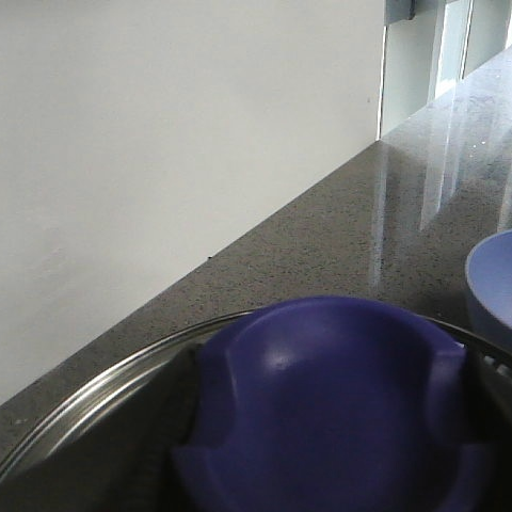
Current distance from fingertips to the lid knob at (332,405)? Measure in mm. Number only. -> 10
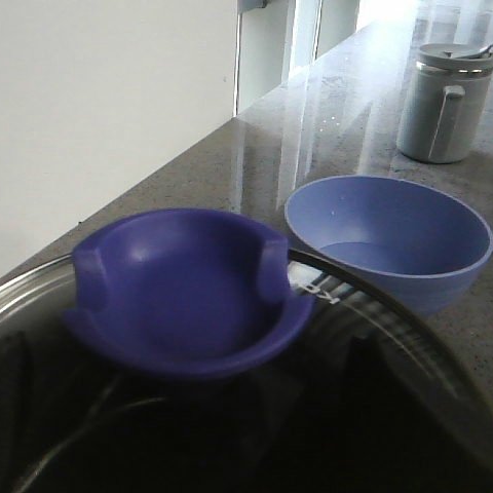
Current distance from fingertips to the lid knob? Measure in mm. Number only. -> 22
